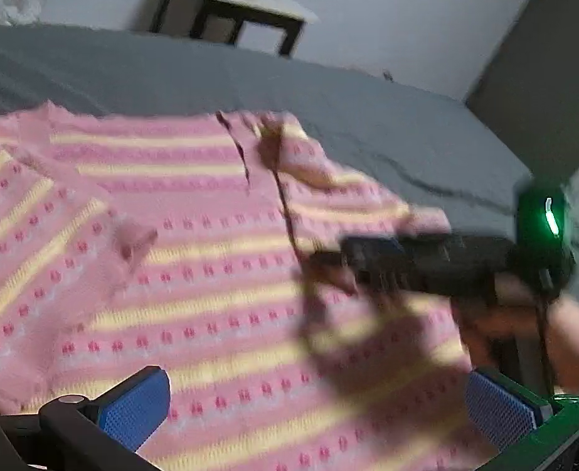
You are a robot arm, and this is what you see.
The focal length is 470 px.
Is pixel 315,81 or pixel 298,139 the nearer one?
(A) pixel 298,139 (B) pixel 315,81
(A)
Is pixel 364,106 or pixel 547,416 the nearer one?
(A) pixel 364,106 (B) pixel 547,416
(B)
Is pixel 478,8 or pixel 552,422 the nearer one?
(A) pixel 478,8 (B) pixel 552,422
(B)
